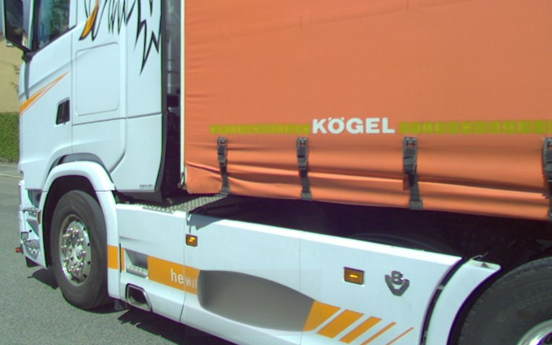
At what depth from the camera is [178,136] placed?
3560 millimetres

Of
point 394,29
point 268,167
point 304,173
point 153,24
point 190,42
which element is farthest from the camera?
point 304,173

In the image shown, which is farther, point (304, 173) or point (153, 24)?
point (304, 173)

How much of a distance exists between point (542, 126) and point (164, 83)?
233 cm

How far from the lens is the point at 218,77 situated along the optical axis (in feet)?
10.0

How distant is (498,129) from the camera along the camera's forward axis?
88.0 inches

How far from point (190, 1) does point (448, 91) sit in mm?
1777

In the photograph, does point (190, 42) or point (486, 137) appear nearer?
point (486, 137)

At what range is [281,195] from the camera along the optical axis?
15.2 feet

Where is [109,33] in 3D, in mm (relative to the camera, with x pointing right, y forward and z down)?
(-1236, 3974, -1006)

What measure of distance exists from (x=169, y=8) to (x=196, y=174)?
1.05 metres

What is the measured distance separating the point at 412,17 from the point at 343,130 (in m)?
0.57

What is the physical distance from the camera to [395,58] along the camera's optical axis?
2487 mm

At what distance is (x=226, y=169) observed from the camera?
311 cm

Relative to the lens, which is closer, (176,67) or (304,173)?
(176,67)

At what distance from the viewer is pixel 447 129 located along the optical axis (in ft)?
7.82

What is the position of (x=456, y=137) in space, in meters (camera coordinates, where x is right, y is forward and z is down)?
(0.73, 2.36, -0.14)

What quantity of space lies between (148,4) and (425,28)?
2.04 metres

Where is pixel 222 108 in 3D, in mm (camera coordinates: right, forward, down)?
(-310, 3186, -359)

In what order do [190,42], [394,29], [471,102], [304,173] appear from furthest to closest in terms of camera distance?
[304,173], [190,42], [394,29], [471,102]

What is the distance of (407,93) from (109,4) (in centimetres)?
261

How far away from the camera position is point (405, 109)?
8.10ft

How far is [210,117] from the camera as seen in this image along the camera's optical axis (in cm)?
344
